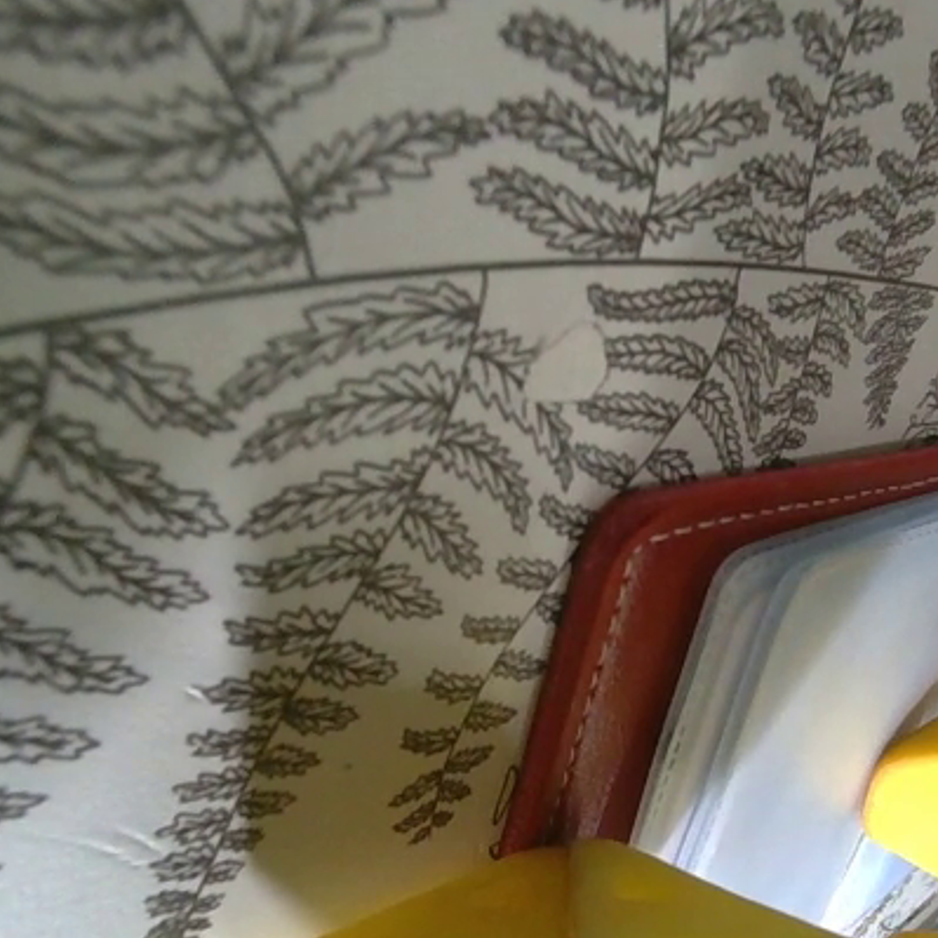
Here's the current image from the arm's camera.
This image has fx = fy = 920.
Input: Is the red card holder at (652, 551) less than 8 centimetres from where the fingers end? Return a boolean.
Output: True
